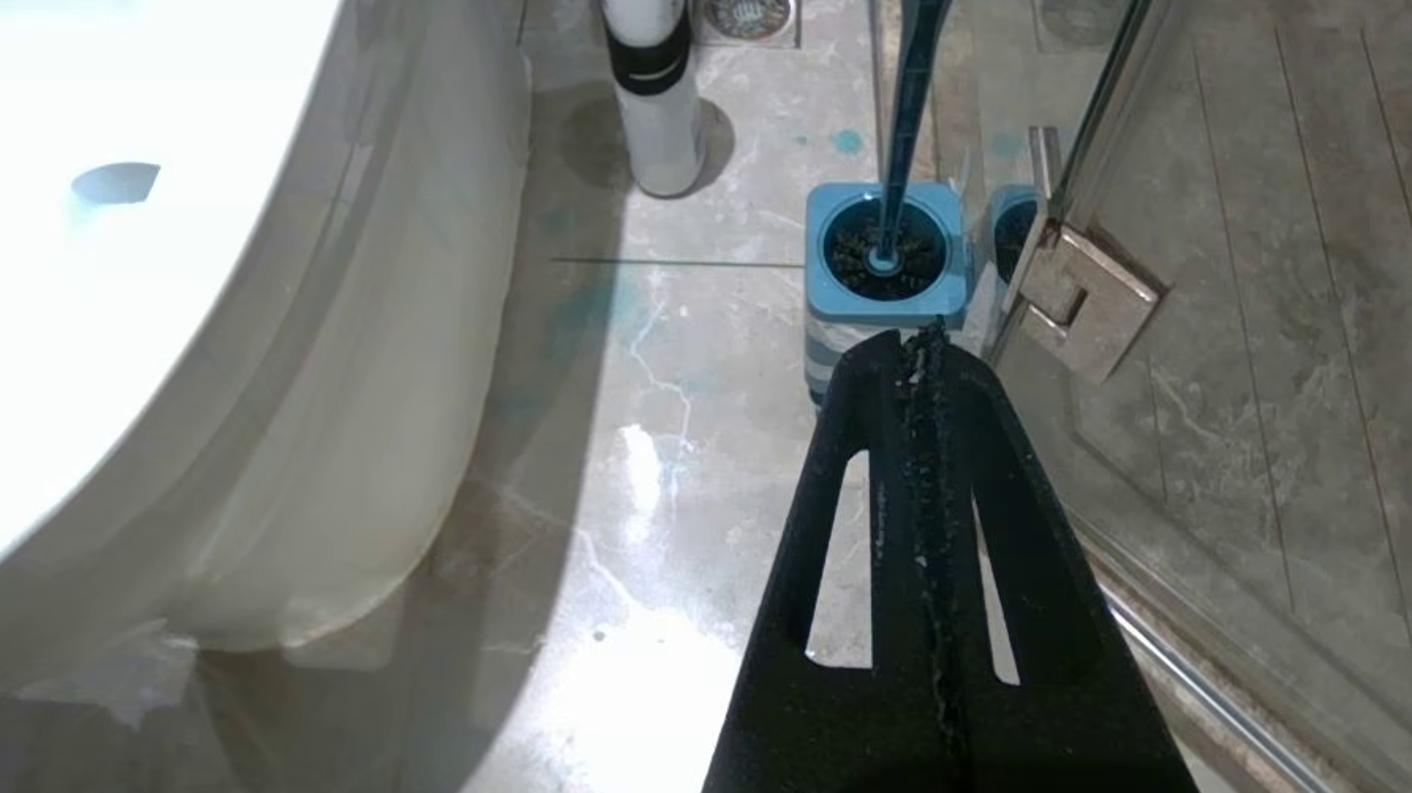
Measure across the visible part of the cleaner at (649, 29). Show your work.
Physical size ≈ 5.6 cm
Edges: (608, 36), (689, 24)
Apparent size = √((689 − 608)² + (36 − 24)²) = 82 px
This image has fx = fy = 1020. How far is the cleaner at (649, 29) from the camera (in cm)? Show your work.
Distance from the camera = focal length × physical size / apparent size = 1020 × 5.6 / 82 = 69.7 cm
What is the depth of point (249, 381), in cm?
39.8
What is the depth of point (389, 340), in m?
0.62
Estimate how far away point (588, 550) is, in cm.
71.5
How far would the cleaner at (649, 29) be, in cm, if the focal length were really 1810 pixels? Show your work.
Distance from the camera = focal length × physical size / apparent size = 1810 × 5.6 / 82 = 123.6 cm
